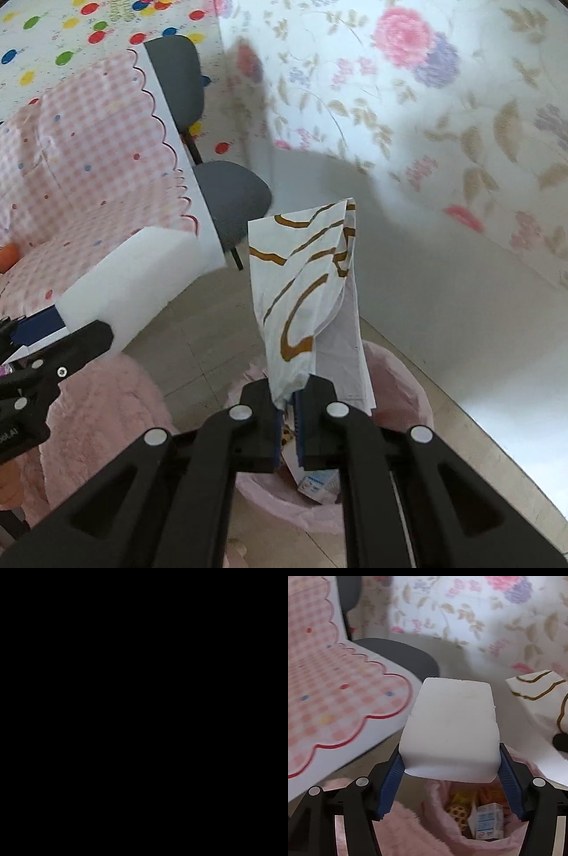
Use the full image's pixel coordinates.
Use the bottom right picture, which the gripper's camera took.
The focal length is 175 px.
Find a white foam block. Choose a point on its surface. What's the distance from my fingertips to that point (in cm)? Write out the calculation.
Where the fingertips would meet: pixel (449, 749), depth ≈ 13.1 cm
White foam block: pixel (453, 726), depth ≈ 11.8 cm
Ahead = object depth - fingertip depth = 11.8 - 13.1 = -1.3 cm
Right of the fingertips ≈ 0.2 cm
Down from the fingertips ≈ -2.0 cm
Total distance = √(ahead² + right² + down²) = √((-1.3)² + 0.2² + (-2.0)²) = 2.4 cm
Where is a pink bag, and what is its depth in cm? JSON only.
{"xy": [448, 830], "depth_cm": 25.7}
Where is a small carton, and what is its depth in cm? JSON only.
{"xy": [488, 821], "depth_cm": 37.6}
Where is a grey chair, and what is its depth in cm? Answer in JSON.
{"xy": [397, 655], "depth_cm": 32.9}
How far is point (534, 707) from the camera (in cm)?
17.4
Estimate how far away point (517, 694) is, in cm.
18.9
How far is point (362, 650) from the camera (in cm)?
35.2
